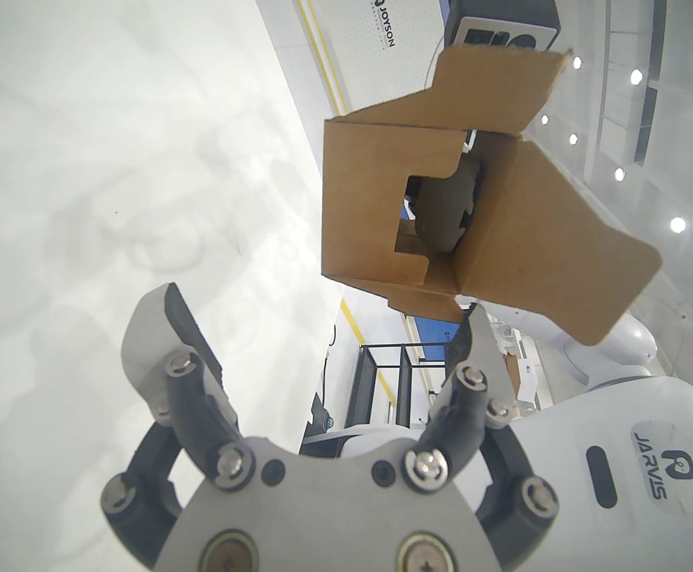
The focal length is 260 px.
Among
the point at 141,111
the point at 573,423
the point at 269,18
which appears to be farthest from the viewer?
the point at 269,18

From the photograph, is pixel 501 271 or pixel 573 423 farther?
pixel 573 423

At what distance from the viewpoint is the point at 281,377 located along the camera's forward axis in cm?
38.9

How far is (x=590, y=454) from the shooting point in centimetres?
29.3

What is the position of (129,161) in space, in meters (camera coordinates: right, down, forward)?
(-0.175, -0.112, 0.215)

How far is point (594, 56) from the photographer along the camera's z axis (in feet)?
10.59

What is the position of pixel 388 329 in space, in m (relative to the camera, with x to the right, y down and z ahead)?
(0.706, 0.480, 3.203)

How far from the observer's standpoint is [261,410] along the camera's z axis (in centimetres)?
34.1

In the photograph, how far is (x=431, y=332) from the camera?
3897 mm

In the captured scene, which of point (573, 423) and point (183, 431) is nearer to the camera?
point (183, 431)

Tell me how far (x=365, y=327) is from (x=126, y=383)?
7.913ft

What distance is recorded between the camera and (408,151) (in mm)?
101

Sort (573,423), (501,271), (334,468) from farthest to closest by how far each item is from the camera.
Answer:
(573,423) → (501,271) → (334,468)

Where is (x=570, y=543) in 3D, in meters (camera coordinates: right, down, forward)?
(0.279, 0.295, 0.259)

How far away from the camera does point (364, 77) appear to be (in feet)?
7.67

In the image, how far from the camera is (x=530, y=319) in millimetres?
453

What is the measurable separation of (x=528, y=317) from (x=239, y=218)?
50.5cm

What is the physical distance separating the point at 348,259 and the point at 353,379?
2140 mm

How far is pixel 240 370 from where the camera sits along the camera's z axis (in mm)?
315

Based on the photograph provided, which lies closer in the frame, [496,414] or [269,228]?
[496,414]

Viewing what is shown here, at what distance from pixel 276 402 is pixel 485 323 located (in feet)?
1.11

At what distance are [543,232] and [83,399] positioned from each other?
0.932 ft

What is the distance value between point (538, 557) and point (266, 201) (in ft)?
1.97
